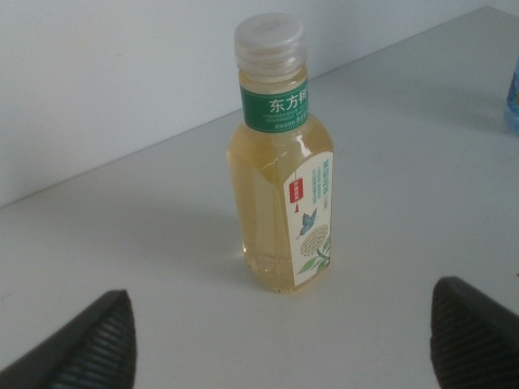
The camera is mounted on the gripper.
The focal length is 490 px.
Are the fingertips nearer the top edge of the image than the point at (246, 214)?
No.
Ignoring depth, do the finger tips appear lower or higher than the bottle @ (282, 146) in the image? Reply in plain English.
In the image, the finger tips appear lower than the bottle @ (282, 146).
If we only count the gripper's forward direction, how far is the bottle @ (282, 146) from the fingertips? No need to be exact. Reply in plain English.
The bottle @ (282, 146) is 182 mm ahead.
